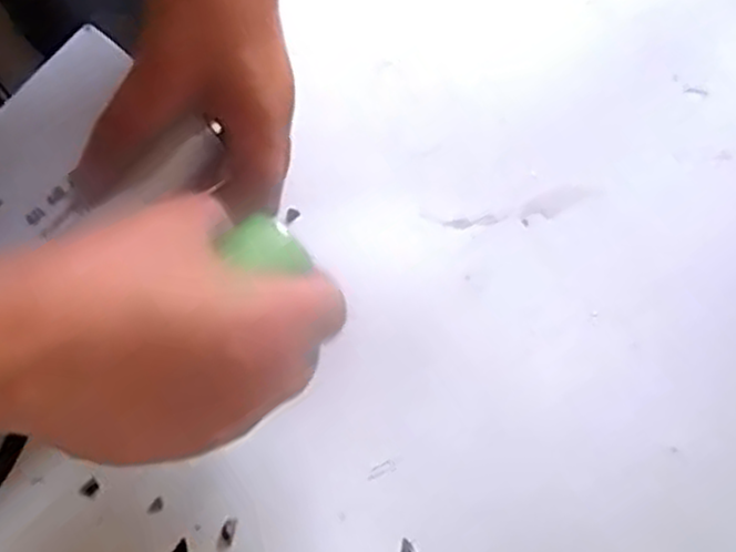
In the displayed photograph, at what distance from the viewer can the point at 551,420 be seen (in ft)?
1.36

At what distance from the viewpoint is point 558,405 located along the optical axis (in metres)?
0.42

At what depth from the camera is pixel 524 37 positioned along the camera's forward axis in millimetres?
471

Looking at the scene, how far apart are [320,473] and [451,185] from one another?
156 mm

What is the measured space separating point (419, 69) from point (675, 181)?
5.78 inches

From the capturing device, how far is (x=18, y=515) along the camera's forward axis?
1.266 feet

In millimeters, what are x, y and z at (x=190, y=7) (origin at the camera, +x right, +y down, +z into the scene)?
(-69, -104, 313)

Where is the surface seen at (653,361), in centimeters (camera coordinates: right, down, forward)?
(13.4, 3.7, 42.3)

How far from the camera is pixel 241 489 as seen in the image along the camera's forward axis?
396 mm

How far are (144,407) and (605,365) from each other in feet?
0.79

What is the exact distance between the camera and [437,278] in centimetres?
43.2

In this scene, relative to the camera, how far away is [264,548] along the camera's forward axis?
0.39 metres

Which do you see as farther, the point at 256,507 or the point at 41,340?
the point at 256,507

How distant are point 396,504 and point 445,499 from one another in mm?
22

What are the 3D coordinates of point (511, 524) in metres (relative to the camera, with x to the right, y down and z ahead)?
(0.062, 0.106, 0.404)

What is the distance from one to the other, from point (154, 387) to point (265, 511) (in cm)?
15.6

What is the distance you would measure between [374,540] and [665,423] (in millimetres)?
143

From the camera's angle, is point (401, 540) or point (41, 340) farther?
point (401, 540)

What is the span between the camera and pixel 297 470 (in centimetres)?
40.1

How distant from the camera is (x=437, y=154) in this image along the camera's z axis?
451 millimetres
